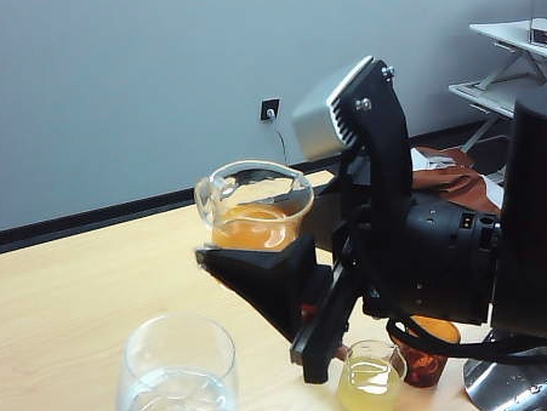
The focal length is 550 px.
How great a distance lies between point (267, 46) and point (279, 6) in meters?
0.157

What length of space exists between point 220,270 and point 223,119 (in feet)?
6.781

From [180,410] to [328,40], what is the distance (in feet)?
7.613

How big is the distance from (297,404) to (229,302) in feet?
0.543

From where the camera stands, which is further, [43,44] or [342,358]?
[43,44]

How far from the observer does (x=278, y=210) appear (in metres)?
0.316

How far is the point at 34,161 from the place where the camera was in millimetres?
1921

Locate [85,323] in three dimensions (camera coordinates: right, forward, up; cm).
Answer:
(-20.9, 61.0, -13.1)

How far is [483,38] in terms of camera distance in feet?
10.370

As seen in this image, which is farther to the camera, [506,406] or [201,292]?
[201,292]

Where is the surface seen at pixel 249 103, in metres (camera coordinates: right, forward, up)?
(-0.103, 2.365, 0.433)

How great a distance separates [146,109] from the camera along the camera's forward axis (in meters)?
2.078

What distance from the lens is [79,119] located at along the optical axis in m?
1.937

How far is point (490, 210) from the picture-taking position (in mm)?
2610

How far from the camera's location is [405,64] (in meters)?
2.889

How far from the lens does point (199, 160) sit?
2.360m

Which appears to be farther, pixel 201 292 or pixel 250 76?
pixel 250 76

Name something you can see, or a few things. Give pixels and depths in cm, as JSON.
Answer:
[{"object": "goblet", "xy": [176, 381], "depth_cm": 33.3}]
